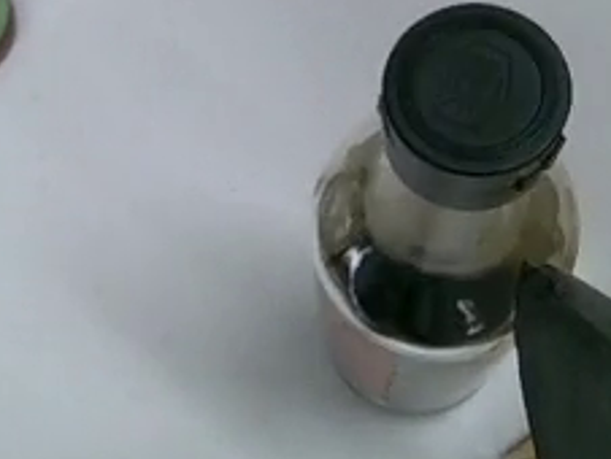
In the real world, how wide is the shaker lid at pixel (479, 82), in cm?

Something like 3.1 centimeters.

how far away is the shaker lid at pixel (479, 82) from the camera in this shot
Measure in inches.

It's roughly 7.0 inches from the lens.

